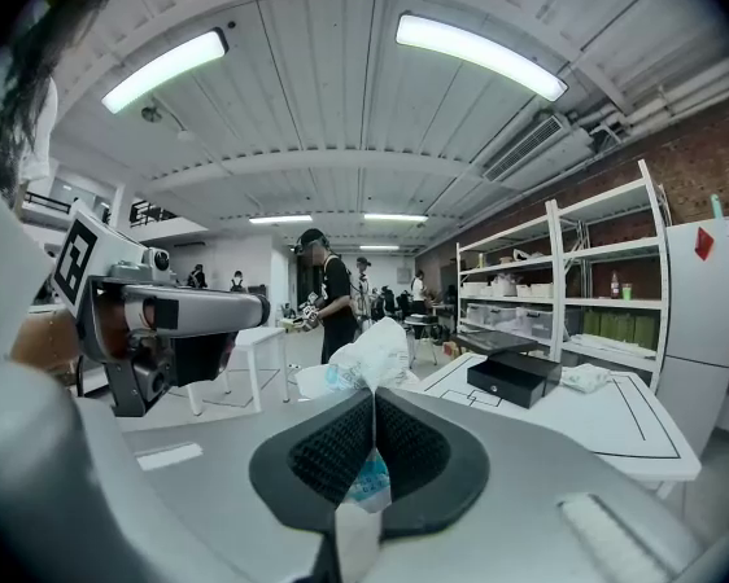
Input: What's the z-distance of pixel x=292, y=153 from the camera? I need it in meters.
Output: 2.12 m
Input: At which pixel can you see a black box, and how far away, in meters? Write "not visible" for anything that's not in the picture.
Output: x=531, y=377, 0.49 m
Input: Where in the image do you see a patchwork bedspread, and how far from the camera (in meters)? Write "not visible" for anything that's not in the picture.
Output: not visible
